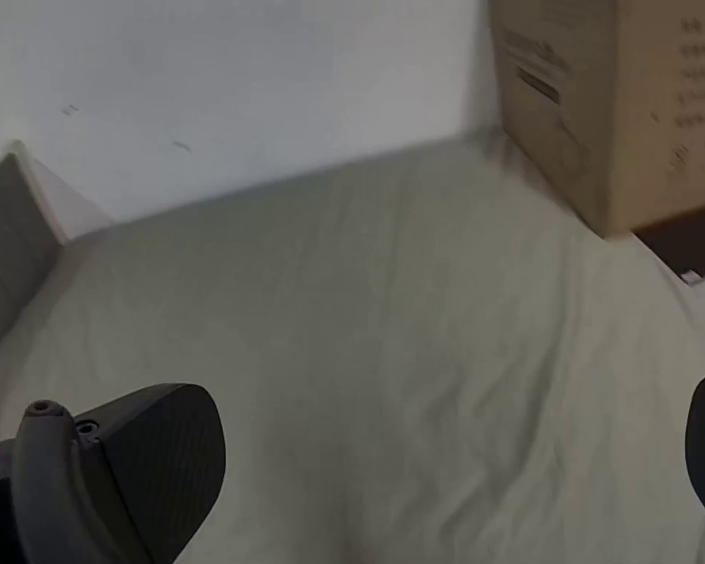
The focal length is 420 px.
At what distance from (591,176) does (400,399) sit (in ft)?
1.624

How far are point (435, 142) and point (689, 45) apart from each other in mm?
763

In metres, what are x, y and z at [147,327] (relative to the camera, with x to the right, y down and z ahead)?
(-0.416, 0.107, 0.802)

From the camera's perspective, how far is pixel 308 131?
111.7cm

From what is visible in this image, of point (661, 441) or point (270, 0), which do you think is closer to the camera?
point (661, 441)

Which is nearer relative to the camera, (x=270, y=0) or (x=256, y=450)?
(x=256, y=450)

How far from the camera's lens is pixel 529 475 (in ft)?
1.372

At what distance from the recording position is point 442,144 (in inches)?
42.78

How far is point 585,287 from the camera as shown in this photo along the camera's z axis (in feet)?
1.906

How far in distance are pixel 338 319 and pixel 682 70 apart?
68.4 cm

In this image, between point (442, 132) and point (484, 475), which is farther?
point (442, 132)

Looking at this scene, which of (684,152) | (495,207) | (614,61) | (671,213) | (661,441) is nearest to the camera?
(661,441)

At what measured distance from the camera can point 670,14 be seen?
375 millimetres

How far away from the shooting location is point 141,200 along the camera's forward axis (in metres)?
1.235

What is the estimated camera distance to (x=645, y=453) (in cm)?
37.8

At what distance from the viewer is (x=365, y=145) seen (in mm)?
1152

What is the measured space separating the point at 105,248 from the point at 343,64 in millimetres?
879

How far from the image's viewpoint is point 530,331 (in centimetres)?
56.0

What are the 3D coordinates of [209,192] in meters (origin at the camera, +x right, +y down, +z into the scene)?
(-0.444, -0.251, 1.224)

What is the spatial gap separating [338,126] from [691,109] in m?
0.887

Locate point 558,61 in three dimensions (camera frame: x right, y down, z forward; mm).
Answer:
(369, -396, 616)

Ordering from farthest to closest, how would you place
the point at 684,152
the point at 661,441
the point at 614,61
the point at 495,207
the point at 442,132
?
1. the point at 442,132
2. the point at 495,207
3. the point at 684,152
4. the point at 614,61
5. the point at 661,441

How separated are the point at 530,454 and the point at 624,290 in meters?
0.303
